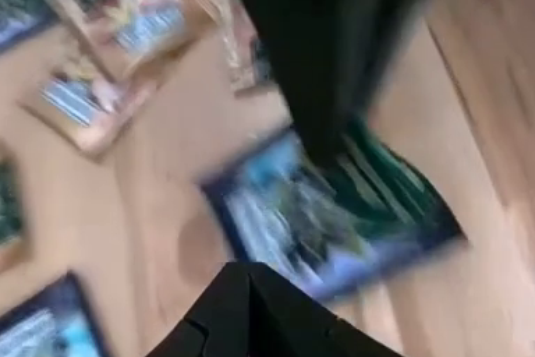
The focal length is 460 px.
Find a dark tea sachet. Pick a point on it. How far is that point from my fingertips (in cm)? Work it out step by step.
Where the fingertips would meet: at (253, 277), depth ~ 10.9 cm
Dark tea sachet: at (337, 223), depth ~ 16.6 cm
Forward = object depth - fingertip depth = 16.6 - 10.9 = 5.7 cm
Right of the fingertips ~ 3.7 cm
Down from the fingertips ~ -1.0 cm
Distance = sqrt(forward**2 + right**2 + down**2) = sqrt(5.7**2 + 3.7**2 + (-1.0)**2) = 6.9 cm
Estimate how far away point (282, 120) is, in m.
0.19
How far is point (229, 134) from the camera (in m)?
0.19
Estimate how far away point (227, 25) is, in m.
0.21
